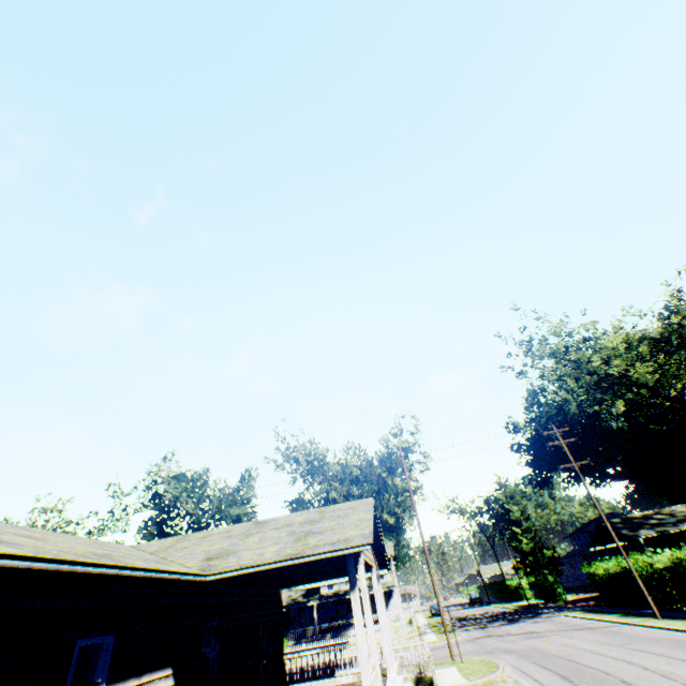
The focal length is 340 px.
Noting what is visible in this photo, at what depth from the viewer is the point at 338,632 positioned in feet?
131

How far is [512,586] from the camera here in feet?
176

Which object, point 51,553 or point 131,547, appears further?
point 131,547

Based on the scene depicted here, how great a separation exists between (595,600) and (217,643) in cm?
4209

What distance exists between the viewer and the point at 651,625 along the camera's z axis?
18.5 metres

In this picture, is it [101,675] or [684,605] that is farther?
[684,605]

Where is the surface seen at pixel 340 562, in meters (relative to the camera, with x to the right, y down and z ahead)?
(-0.09, 7.32, 11.46)

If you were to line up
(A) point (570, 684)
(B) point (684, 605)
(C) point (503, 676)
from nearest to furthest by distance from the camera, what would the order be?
(A) point (570, 684), (C) point (503, 676), (B) point (684, 605)

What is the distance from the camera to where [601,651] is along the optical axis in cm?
1555

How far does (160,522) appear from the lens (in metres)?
72.8

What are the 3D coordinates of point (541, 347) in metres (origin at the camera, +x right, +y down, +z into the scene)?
(20.18, 0.49, 34.81)

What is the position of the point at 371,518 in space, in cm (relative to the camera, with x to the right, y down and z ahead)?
(91, 564, 1103)

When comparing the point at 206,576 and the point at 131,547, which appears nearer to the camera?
the point at 206,576

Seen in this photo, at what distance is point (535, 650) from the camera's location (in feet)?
59.5

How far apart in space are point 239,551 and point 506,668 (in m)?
14.6

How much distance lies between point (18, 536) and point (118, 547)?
5419 mm

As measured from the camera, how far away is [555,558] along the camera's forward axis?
56.2m

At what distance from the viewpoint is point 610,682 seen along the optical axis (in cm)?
1145

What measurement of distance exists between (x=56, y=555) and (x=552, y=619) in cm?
3714

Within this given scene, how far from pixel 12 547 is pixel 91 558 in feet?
4.10

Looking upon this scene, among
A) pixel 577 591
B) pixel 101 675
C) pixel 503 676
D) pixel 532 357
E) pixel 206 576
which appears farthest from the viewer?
pixel 577 591

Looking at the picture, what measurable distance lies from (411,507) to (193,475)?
62754mm

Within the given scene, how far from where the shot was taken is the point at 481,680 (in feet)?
47.0
